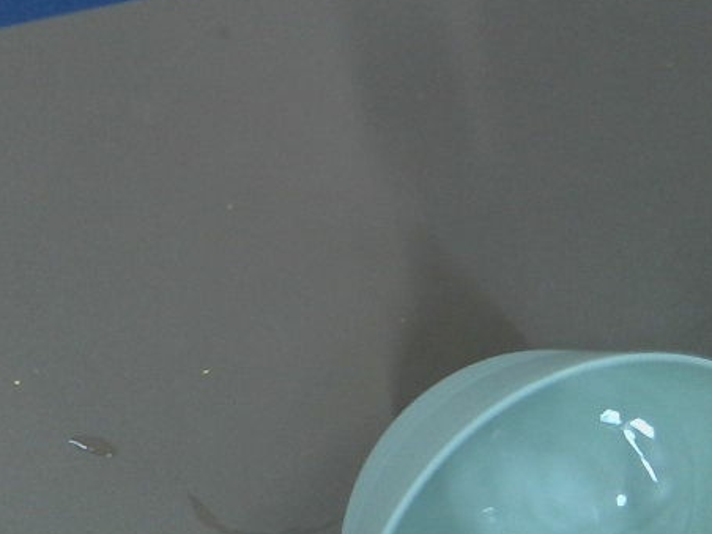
Which of the two, the surface at 602,352 or the surface at 265,90, is further from the camera?
[A] the surface at 265,90 [B] the surface at 602,352
B
What distance is the surface at 96,191 from the camera at?
[A] 192 millimetres [B] 104 millimetres
A
Estimate how far from the lens the surface at 76,25 is.
[A] 182 millimetres [B] 128 millimetres
A
Camera distance of the surface at 334,426?
[A] 348 millimetres [B] 221 millimetres [C] 140 millimetres
B
